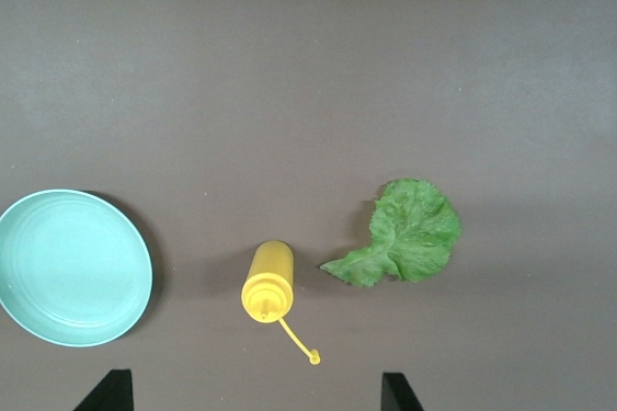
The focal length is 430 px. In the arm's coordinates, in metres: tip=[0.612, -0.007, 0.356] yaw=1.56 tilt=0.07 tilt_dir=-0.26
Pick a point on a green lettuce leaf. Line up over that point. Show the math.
Green lettuce leaf: pixel (413, 226)
Spot straight below the gripper: (282, 222)
Gap right in the image ~ 0.156 m
Gap up in the image ~ -0.004 m
Image right, in the arm's axes = (cos(yaw), sin(yaw)) = (cos(1.56), sin(1.56)) = (0.011, 1.000)
Image up, in the arm's axes = (-sin(yaw), cos(yaw)) = (-1.000, 0.011)
Move = gap right * image right + gap up * image up = 0.156 * (0.011, 1.000) + (-0.004) * (-1.000, 0.011) = (0.006, 0.156) m
New position = tip + move = (0.612, -0.007) + (0.006, 0.156) = (0.618, 0.149) m
Distance to move = sqrt(0.006**2 + 0.156**2) = 0.156 m
Lined up already (within 0.02 m)? 0.156 >= 0.02, so no
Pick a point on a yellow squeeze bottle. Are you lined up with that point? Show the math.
Yellow squeeze bottle: pixel (267, 290)
Spot straight below the gripper: (282, 222)
Gap right in the image ~ -0.010 m
Gap up in the image ~ -0.035 m
Image right, in the arm's axes = (cos(yaw), sin(yaw)) = (cos(1.56), sin(1.56)) = (0.011, 1.000)
Image up, in the arm's axes = (-sin(yaw), cos(yaw)) = (-1.000, 0.011)
Move = gap right * image right + gap up * image up = -0.010 * (0.011, 1.000) + (-0.035) * (-1.000, 0.011) = (0.035, -0.010) m
New position = tip + move = (0.612, -0.007) + (0.035, -0.010) = (0.647, -0.017) m
Distance to move = sqrt(0.035**2 + (-0.010)**2) = 0.036 m
Lined up (within 0.02 m)? 0.036 >= 0.02, so no
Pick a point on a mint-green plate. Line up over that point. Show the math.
Mint-green plate: pixel (68, 259)
Spot straight below the gripper: (282, 222)
Gap right in the image ~ -0.265 m
Gap up in the image ~ -0.044 m
Image right, in the arm's axes = (cos(yaw), sin(yaw)) = (cos(1.56), sin(1.56)) = (0.011, 1.000)
Image up, in the arm's axes = (-sin(yaw), cos(yaw)) = (-1.000, 0.011)
Move = gap right * image right + gap up * image up = -0.265 * (0.011, 1.000) + (-0.044) * (-1.000, 0.011) = (0.041, -0.265) m
New position = tip + move = (0.612, -0.007) + (0.041, -0.265) = (0.653, -0.272) m
Distance to move = sqrt(0.041**2 + (-0.265)**2) = 0.268 m
Lined up already (within 0.02 m)? 0.268 >= 0.02, so no
